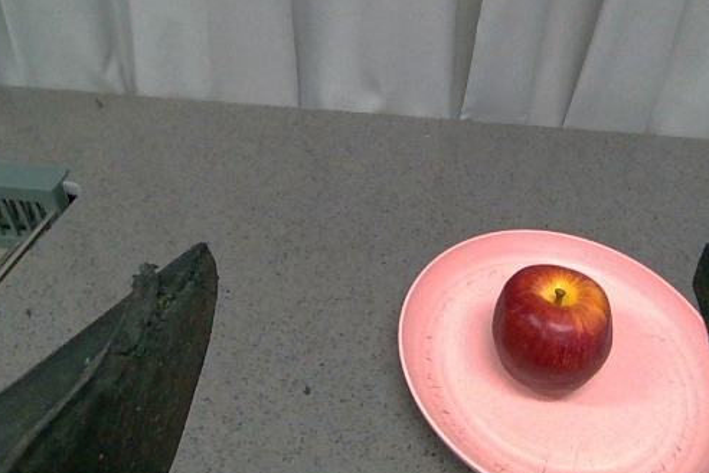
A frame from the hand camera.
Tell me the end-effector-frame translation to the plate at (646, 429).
152 mm right; 272 mm down; 154 mm forward
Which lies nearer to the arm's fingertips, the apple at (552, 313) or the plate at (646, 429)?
The apple
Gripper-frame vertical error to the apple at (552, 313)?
197 mm down
